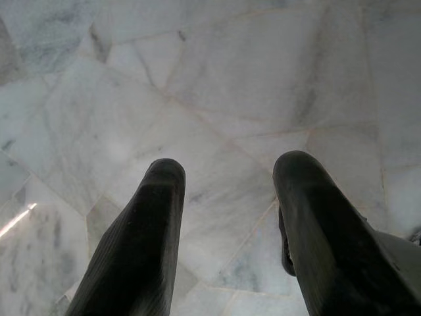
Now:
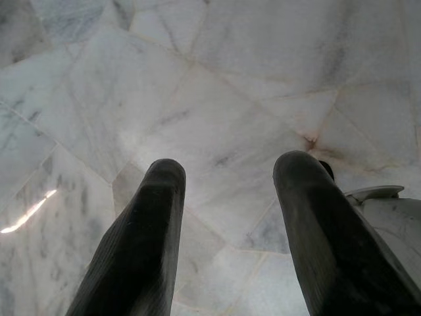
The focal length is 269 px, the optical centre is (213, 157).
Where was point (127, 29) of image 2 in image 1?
[104, 62]
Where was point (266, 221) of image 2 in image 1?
[238, 259]
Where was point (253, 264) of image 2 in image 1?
[225, 302]
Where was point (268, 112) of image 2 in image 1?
[241, 151]
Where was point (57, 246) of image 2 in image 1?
[28, 280]
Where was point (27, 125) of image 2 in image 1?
[1, 154]
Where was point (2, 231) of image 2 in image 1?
out of view
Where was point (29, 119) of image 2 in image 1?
[3, 148]
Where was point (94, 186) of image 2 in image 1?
[68, 219]
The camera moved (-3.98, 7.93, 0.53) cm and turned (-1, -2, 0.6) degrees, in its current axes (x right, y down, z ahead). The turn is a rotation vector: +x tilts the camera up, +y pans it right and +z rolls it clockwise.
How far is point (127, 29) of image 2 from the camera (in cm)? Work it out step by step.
In image 1: (104, 62)
Lens distortion: small
Without the rotation = (104, 62) rotated by (1, 2, -0.6) degrees = (113, 59)
Disparity in y = 59 - 29 = 30 px
Pixels from centre = 59 - 157 = -98 px
Depth = (focal length · move down - pixels from centre · move ahead) / disparity = (269 · 7.93 - (-98) · 0.53) / 30 = (2133.17 - (-51.94)) / 30 = 2185.11 / 30 = 72.8 cm
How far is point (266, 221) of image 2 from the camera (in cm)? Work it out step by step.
In image 1: (238, 259)
Lens distortion: small
Without the rotation = (238, 259) rotated by (1, 2, -0.6) degrees = (248, 254)
Disparity in y = 254 - 221 = 33 px
Pixels from centre = 254 - 157 = 97 px
Depth = (focal length · move down - pixels from centre · move ahead) / disparity = (269 · 7.93 - 97 · 0.53) / 33 = (2133.17 - 51.41) / 33 = 2081.76 / 33 = 63.1 cm
